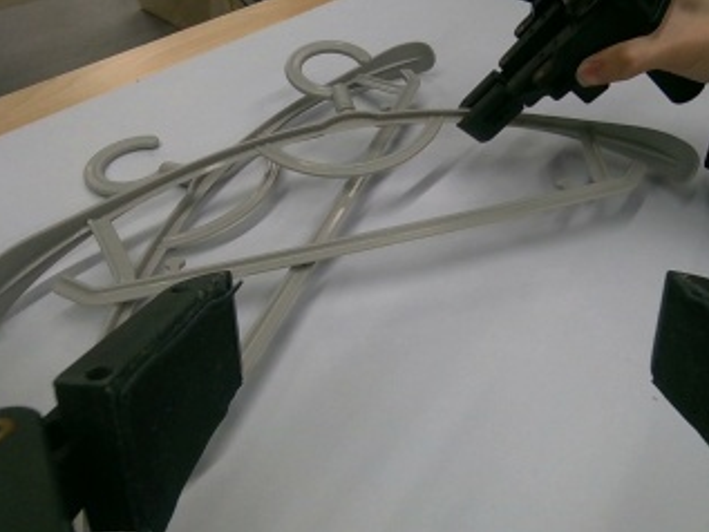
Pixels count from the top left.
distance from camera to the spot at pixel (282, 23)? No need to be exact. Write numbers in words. forty-nine centimetres
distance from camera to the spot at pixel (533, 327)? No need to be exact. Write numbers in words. twenty-five centimetres
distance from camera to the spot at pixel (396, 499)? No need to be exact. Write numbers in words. twenty centimetres
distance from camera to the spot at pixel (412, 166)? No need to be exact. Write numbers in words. thirty-four centimetres
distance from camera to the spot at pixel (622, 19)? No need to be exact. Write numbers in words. twenty-four centimetres
